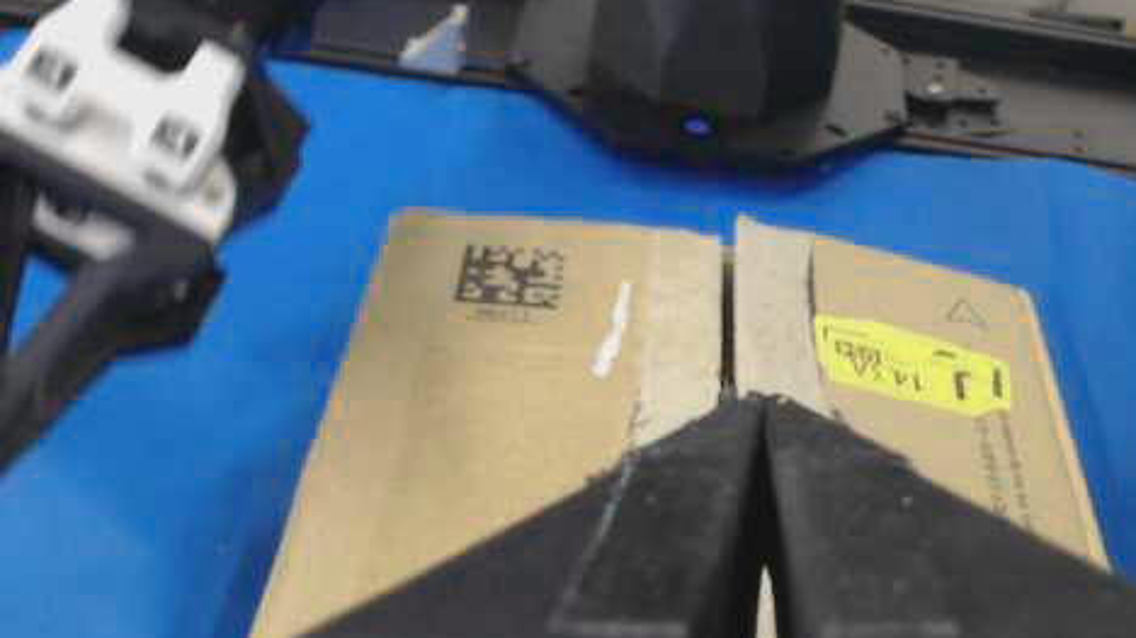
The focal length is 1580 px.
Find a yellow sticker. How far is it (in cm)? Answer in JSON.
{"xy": [882, 360], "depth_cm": 46.0}
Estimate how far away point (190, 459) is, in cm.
53.7
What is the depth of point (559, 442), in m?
0.412
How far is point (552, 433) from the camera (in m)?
0.415
